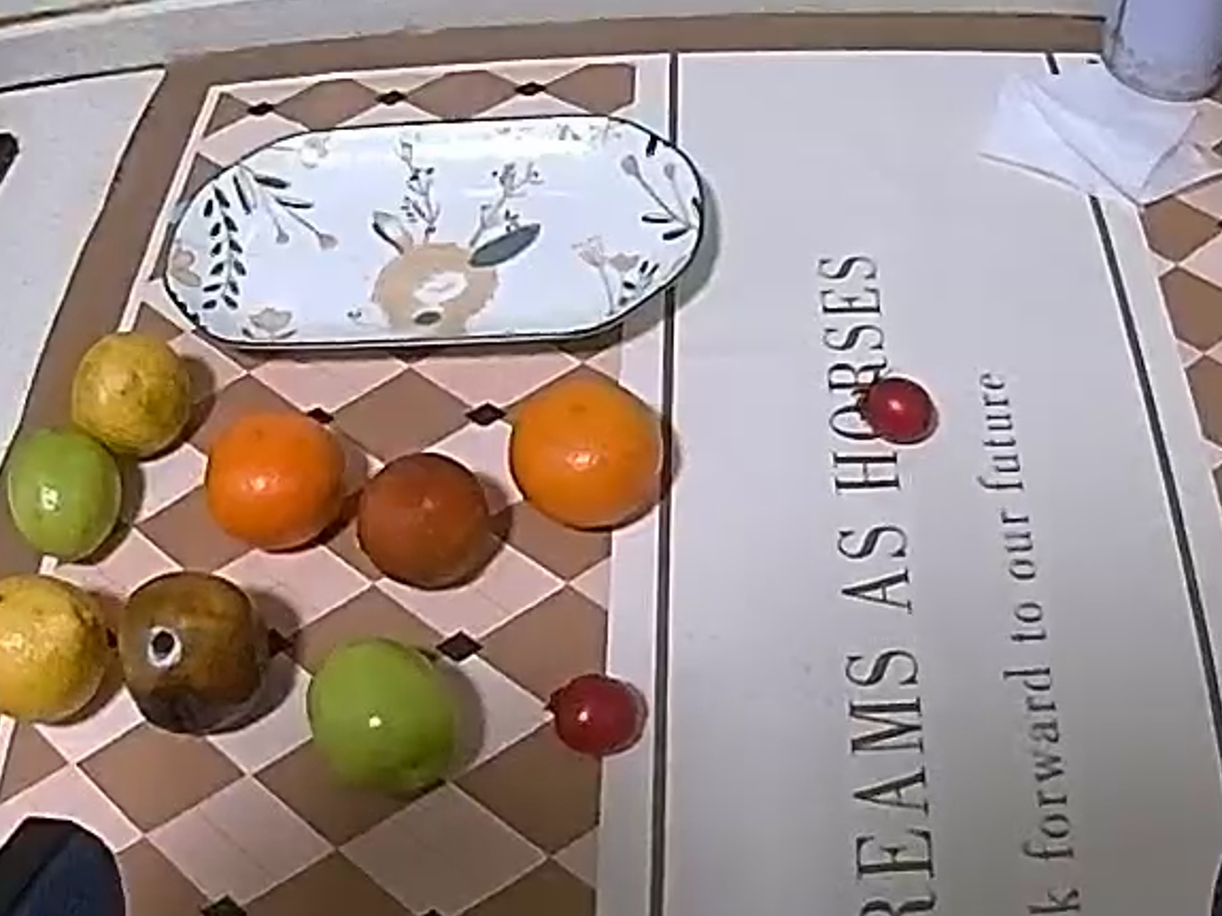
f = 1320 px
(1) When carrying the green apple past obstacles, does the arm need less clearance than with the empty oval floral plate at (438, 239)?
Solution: Yes.
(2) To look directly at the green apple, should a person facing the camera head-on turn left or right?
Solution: Right.
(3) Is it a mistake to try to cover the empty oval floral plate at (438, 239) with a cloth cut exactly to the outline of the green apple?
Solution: Yes.
